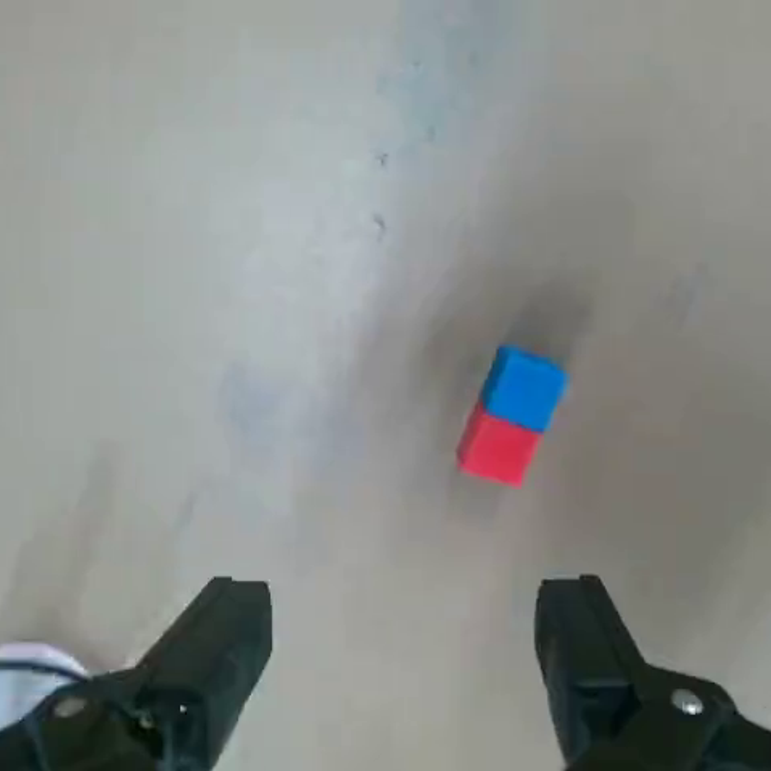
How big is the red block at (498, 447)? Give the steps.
Actual span ≈ 4.0 cm
Edge pixels: (464, 433), (529, 461)
Span in pixels = √((529 - 464)² + (461 - 433)²) = 71 px
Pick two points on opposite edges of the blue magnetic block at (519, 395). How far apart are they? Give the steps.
Actual span ≈ 3.8 cm
Edge pixels: (510, 422), (535, 356)
Span in pixels = √((535 - 510)² + (422 - 356)²) = 71 px
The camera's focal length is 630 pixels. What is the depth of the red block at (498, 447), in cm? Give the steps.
Distance from the camera = focal length · actual span / span in pixels = 630 · 4.0 / 71 = 35.5 cm
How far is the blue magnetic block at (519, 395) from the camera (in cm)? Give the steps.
Distance from the camera = focal length · actual span / span in pixels = 630 · 3.8 / 71 = 33.7 cm
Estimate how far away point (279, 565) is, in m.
0.389
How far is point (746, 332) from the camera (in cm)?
37.5
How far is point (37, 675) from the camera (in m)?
0.376
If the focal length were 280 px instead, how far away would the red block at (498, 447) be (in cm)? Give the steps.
Distance from the camera = focal length · actual span / span in pixels = 280 · 4.0 / 71 = 15.8 cm
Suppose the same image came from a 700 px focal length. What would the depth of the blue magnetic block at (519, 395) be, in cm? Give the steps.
Distance from the camera = focal length · actual span / span in pixels = 700 · 3.8 / 71 = 37.5 cm
